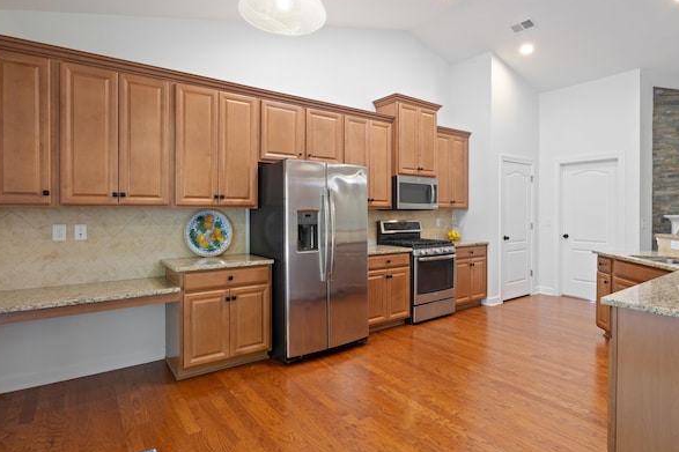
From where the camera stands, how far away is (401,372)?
9.88 feet

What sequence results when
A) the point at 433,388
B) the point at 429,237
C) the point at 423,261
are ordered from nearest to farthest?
the point at 433,388
the point at 423,261
the point at 429,237

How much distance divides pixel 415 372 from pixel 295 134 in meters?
2.42

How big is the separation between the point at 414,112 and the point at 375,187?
114cm

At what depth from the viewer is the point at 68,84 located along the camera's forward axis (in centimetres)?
255

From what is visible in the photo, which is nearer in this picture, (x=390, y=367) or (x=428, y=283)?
(x=390, y=367)

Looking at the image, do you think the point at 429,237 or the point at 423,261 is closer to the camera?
the point at 423,261

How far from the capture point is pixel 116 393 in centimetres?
265

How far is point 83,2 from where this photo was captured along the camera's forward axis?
8.93 feet

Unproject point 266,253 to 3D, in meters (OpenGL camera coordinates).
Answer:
(-0.66, -0.25, -3.35)

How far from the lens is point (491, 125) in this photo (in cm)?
514

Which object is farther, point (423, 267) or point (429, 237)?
point (429, 237)

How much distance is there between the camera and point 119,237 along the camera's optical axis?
3043 millimetres

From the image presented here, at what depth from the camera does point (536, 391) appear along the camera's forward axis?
2689 millimetres

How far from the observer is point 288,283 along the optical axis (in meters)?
3.11

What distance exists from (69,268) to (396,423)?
264 centimetres

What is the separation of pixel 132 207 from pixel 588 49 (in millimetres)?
5650

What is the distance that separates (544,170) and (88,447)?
6.41 meters

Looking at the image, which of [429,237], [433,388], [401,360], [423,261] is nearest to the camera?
[433,388]

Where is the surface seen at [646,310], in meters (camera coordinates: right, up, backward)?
(1.22, -0.34, -1.49)

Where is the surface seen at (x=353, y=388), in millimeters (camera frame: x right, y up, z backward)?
(101, -1199, -2741)

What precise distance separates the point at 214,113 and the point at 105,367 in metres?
2.26

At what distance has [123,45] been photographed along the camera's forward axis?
9.95 feet
